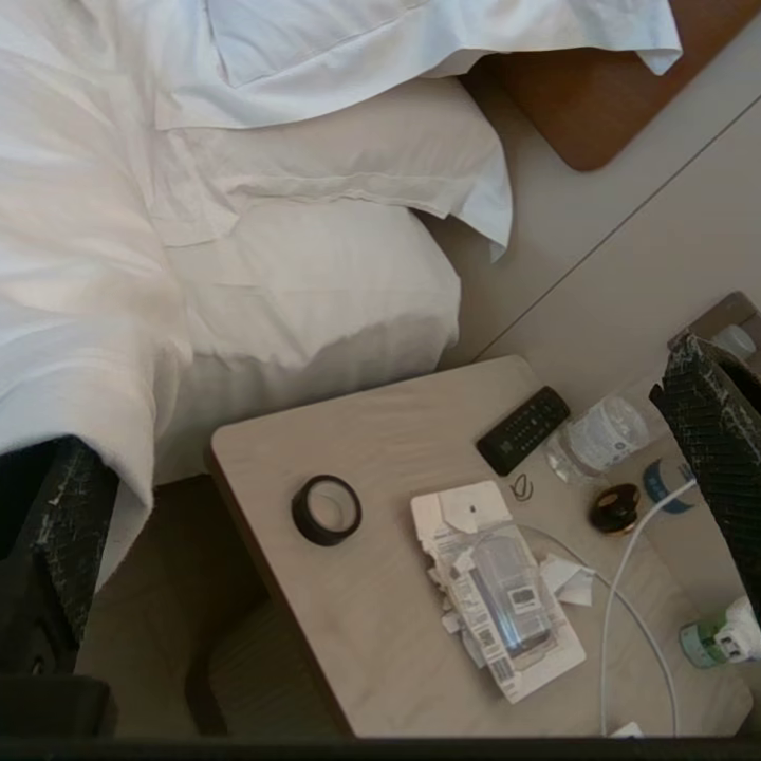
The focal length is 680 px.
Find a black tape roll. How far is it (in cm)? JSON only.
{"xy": [327, 489], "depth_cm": 57.0}
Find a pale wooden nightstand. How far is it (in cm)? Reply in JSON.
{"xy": [388, 437], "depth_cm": 66.1}
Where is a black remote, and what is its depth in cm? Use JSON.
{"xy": [505, 445], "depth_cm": 73.2}
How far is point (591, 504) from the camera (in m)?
0.773
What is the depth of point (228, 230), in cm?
57.5
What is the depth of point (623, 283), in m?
0.767
